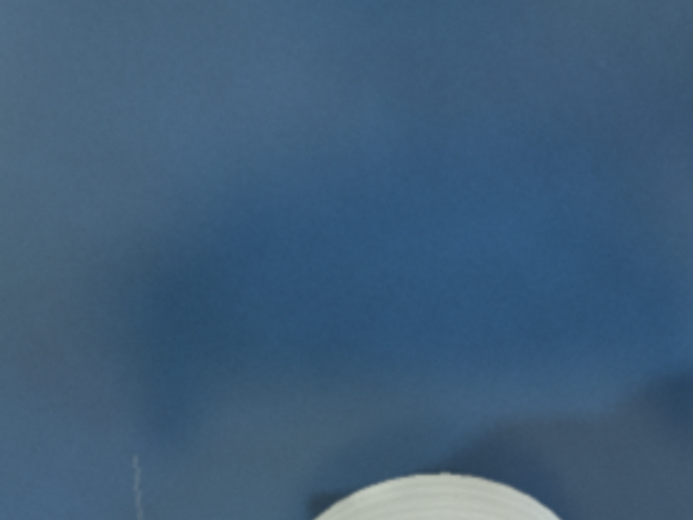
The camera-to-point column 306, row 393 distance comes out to 12.9 cm.
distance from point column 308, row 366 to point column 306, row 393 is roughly 0.4 cm
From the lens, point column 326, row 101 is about 11.8 cm away.
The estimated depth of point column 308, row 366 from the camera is 12.8 cm.
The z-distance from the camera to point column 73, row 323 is 12.9 cm.
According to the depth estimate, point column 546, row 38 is 11.3 cm from the camera.
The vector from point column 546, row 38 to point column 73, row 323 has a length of 7.2 cm.
